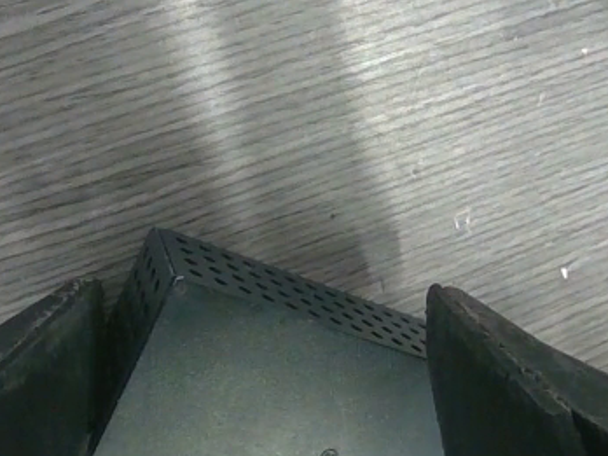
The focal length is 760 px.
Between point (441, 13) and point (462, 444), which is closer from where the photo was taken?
point (462, 444)

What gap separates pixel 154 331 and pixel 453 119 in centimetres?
7.6

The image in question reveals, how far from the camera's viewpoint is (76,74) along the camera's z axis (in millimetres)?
133

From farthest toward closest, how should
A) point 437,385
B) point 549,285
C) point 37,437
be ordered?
point 549,285, point 437,385, point 37,437

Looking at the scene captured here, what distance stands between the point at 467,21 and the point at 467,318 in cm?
6.6

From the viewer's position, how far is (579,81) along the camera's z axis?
167mm

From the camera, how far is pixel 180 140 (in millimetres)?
143

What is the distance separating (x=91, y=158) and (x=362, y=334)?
6.1cm

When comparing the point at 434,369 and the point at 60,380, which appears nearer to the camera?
the point at 60,380

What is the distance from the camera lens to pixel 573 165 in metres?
0.174

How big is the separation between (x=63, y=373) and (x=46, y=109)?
47mm

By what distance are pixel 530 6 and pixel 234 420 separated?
0.102 metres

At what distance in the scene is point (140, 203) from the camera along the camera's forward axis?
14.5cm

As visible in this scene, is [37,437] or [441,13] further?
[441,13]

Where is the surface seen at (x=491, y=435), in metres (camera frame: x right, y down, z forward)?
(0.026, 0.028, 0.105)

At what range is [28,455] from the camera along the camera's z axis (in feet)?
0.345

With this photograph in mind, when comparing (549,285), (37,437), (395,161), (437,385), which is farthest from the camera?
(549,285)

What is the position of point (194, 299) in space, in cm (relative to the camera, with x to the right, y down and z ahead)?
(-1.9, 1.2, 13.1)

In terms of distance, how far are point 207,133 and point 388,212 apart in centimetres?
4.4

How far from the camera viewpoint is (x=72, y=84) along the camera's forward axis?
5.24 inches

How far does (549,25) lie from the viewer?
0.522 ft

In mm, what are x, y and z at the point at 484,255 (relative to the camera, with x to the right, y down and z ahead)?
(41, 6, 176)

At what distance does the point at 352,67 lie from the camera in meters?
0.149
